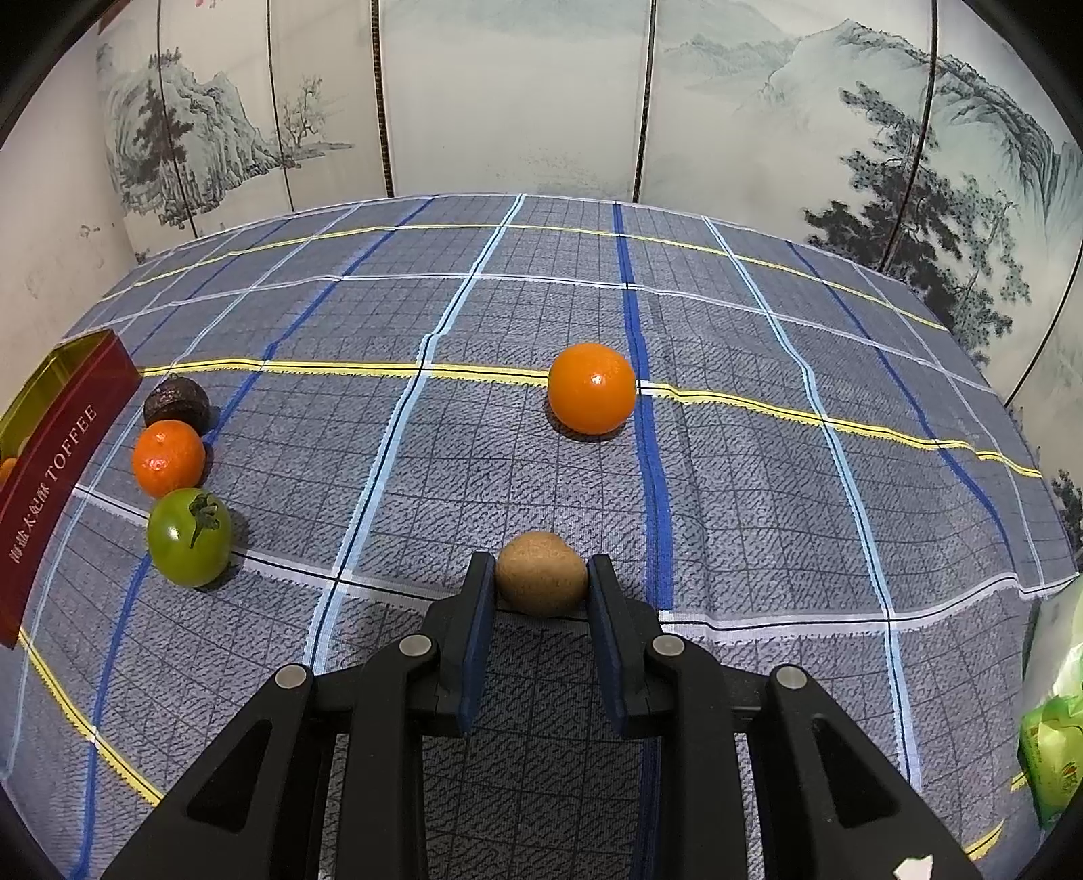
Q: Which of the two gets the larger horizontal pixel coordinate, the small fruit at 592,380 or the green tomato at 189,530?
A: the small fruit
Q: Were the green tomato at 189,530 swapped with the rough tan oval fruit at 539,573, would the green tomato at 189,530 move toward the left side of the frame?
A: no
